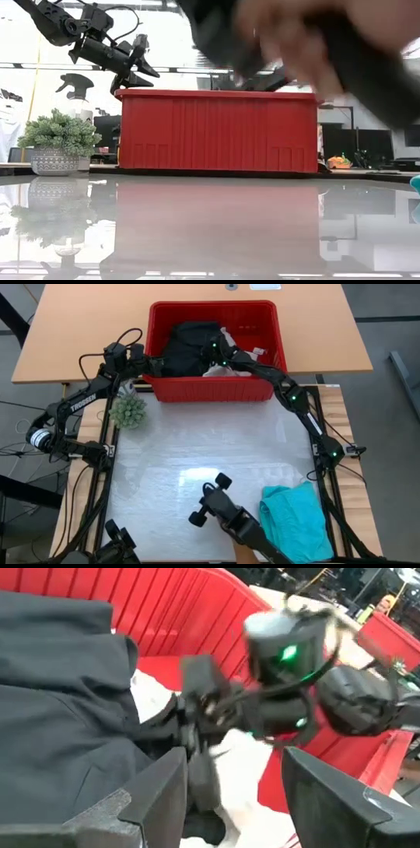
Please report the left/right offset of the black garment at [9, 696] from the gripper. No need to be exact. 17 centimetres to the left
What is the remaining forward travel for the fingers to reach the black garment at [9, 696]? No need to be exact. approximately 15 centimetres
